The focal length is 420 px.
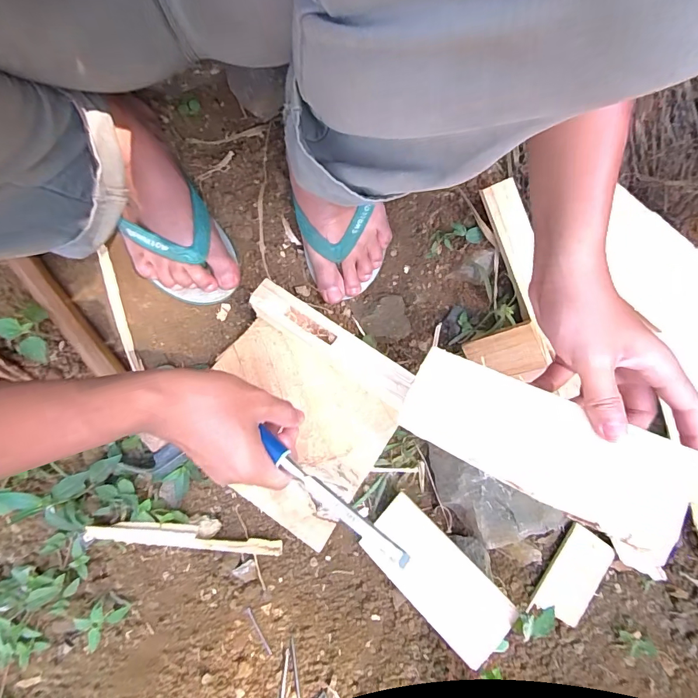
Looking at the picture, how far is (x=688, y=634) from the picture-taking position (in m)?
0.51

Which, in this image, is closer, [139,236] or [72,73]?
[72,73]

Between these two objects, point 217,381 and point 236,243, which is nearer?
point 217,381

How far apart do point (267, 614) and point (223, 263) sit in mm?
378

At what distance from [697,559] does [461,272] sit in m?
0.46

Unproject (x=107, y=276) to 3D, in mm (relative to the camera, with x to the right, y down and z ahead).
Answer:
(-270, -80, 466)

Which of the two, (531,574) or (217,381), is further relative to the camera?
(531,574)

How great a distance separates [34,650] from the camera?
456mm

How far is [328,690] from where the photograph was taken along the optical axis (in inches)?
15.89

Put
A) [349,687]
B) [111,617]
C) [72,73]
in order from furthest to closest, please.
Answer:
[111,617] > [349,687] > [72,73]

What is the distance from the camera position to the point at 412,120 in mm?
166

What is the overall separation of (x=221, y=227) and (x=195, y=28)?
0.20 meters

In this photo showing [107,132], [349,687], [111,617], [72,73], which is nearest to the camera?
[72,73]

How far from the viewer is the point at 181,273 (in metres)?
0.47

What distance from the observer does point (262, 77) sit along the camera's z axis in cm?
45.8

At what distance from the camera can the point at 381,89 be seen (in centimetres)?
15.5

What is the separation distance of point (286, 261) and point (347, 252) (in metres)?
0.07

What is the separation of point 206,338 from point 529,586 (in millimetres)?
471

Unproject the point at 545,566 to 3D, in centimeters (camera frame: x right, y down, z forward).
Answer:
(22.7, 25.2, 48.3)

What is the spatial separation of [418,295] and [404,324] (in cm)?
4.2

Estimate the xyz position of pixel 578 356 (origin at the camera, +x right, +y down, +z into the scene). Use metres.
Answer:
(0.154, 0.005, 0.281)

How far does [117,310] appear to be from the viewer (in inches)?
18.51

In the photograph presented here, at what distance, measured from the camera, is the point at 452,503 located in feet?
1.50
